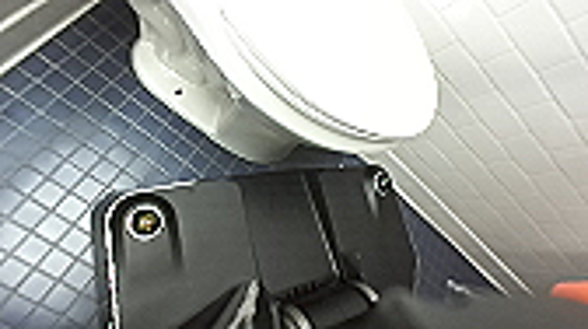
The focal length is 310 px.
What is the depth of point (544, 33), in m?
0.599
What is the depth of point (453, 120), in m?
0.870
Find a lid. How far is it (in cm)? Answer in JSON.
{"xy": [337, 50], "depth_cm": 54.1}
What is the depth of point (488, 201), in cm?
106.1
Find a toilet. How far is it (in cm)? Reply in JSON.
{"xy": [285, 75], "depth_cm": 46.3}
